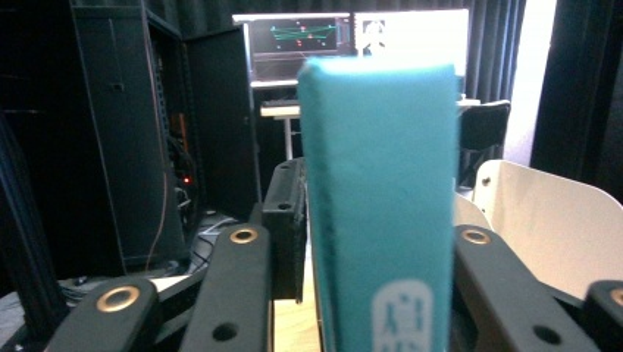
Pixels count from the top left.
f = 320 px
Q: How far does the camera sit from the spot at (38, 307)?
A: I'd estimate 109cm.
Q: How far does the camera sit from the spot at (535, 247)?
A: I'd estimate 29cm.
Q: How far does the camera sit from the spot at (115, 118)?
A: I'd estimate 127cm.
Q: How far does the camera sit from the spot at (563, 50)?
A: I'd estimate 117cm.
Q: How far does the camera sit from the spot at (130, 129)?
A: I'd estimate 128cm.
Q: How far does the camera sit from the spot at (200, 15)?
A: I'd estimate 177cm.
